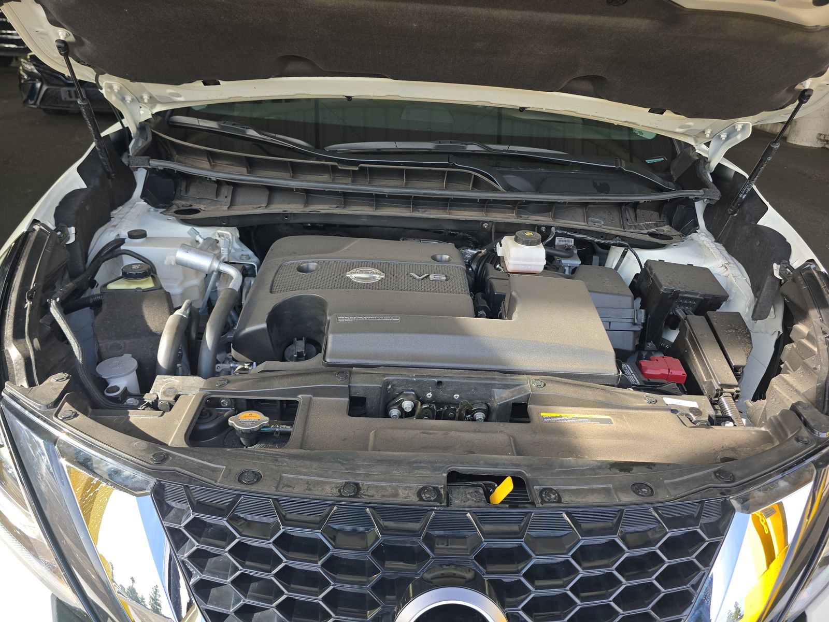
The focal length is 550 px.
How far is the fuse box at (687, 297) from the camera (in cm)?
114.3
